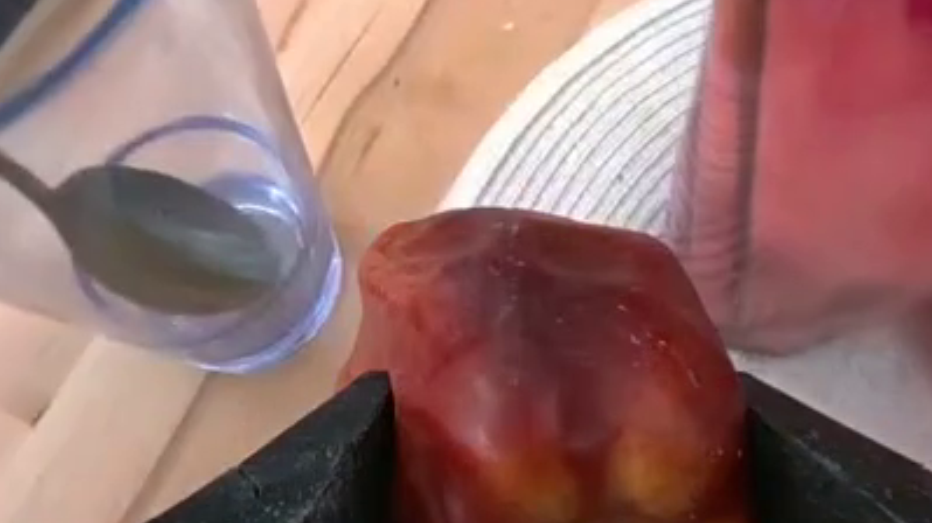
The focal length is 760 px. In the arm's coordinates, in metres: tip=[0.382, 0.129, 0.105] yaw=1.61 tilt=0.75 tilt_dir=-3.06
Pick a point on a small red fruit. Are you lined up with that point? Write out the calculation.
Small red fruit: at (568, 440)
Where the gripper would land, going straight down: (558, 405)
Gap right in the picture: about 0.000 m
Gap up in the picture: about -0.010 m
Picture right, in the arm's axes = (cos(yaw), sin(yaw)) = (cos(1.61), sin(1.61)) = (-0.039, 0.999)
Picture up, in the arm's axes = (-sin(yaw), cos(yaw)) = (-0.999, -0.039)
Move = gap right * picture right + gap up * picture up = 0.000 * (-0.039, 0.999) + (-0.010) * (-0.999, -0.039) = (0.010, 0.000) m
Target = tip + move = (0.382, 0.129) + (0.010, 0.000) = (0.392, 0.129) m
Distance to move = sqrt(0.010^2 + 0.000^2) = 0.010 m
Lined up (within 0.02 m)? 0.010 < 0.02, so yes
